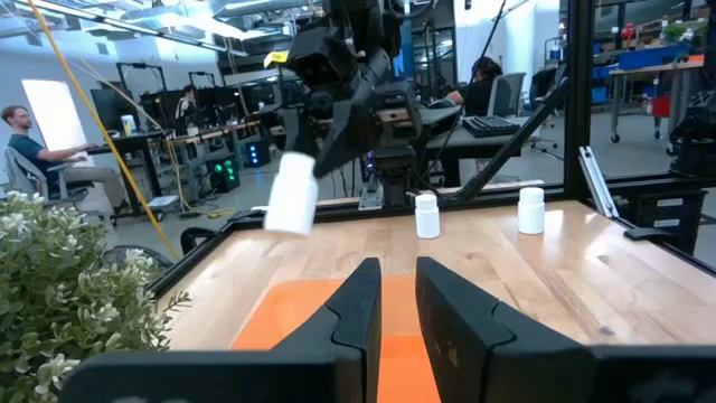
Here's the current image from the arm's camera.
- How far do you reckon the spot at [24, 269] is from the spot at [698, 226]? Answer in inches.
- 38.0 in.
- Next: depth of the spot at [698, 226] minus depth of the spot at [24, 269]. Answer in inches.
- 19.1 in.
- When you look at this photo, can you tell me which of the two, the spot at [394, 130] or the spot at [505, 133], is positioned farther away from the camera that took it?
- The spot at [505, 133].
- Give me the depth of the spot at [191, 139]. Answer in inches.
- 148.9 in.
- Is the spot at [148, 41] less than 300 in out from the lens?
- Yes.
